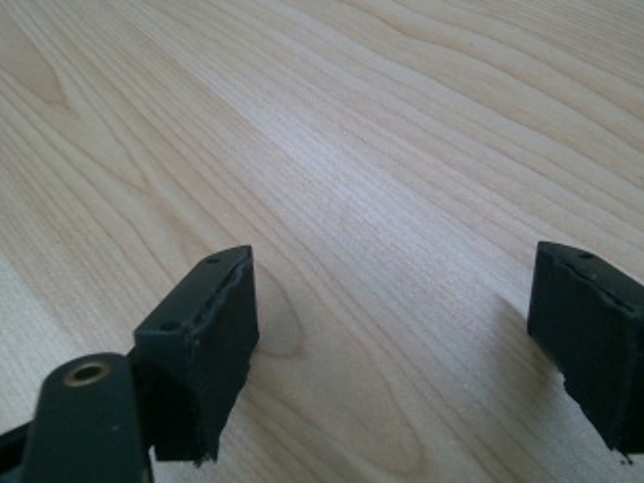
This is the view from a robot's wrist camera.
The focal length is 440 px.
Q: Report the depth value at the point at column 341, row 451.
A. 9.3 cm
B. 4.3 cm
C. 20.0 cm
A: A.
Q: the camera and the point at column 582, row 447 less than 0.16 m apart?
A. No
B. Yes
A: B.
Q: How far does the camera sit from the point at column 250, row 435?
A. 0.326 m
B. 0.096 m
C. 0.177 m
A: B.
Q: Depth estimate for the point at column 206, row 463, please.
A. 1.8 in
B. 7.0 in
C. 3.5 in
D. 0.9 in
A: C.
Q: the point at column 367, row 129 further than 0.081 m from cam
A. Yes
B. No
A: A.
